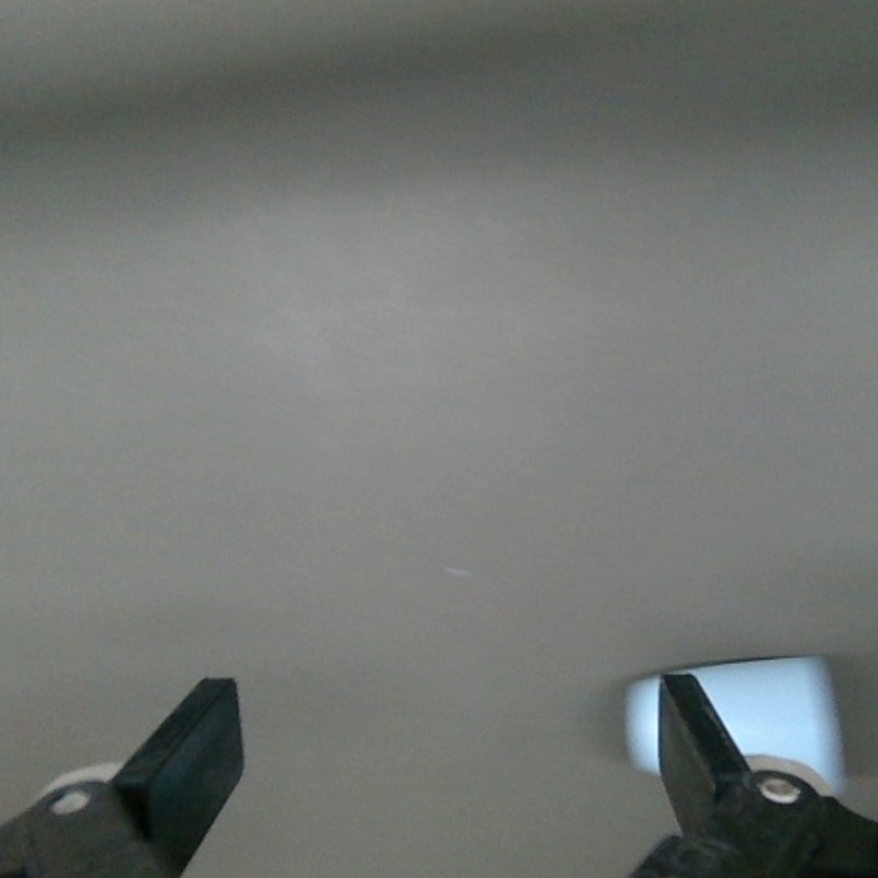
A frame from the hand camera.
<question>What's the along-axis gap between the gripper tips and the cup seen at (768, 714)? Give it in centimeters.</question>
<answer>~28 centimeters.</answer>
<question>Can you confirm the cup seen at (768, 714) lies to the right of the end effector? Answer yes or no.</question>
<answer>Yes.</answer>
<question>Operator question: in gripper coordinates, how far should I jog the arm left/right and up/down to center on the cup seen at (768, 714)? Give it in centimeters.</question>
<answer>Right: 18 centimeters, down: 13 centimeters.</answer>
